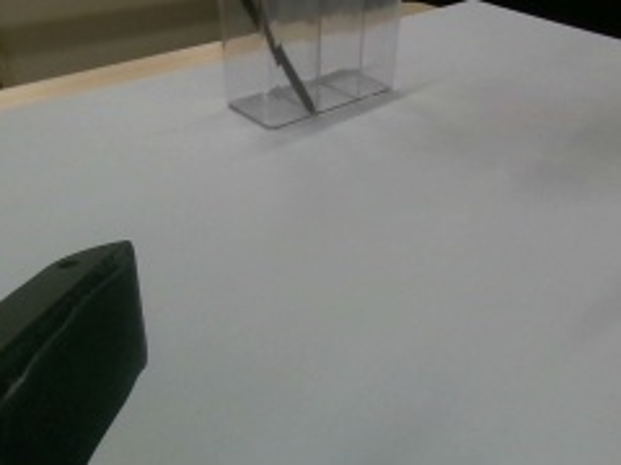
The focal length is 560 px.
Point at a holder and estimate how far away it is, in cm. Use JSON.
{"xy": [327, 1], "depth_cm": 36.9}
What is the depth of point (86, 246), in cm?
27.7
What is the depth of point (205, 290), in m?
0.256
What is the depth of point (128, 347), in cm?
8.4
